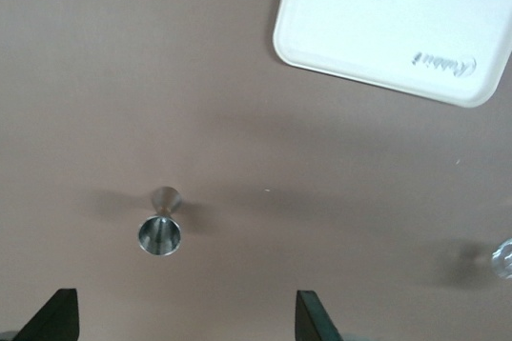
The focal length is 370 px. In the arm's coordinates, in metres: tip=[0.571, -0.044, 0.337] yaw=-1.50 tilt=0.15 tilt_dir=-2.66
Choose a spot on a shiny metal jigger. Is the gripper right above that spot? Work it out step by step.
Shiny metal jigger: at (159, 235)
Spot straight below the gripper: (186, 162)
Error right in the picture ~ -0.032 m
Error up in the picture ~ -0.061 m
Picture right, in the arm's axes = (cos(yaw), sin(yaw)) = (cos(-1.50), sin(-1.50)) = (0.071, -0.997)
Picture up, in the arm's axes = (-sin(yaw), cos(yaw)) = (0.997, 0.071)
Move = error right * picture right + error up * picture up = -0.032 * (0.071, -0.997) + (-0.061) * (0.997, 0.071) = (-0.063, 0.028) m
Target = tip + move = (0.571, -0.044) + (-0.063, 0.028) = (0.508, -0.016) m
Length of the move = sqrt((-0.063)**2 + 0.028**2) = 0.069 m
Lined up (within 0.02 m)? 0.069 >= 0.02, so no
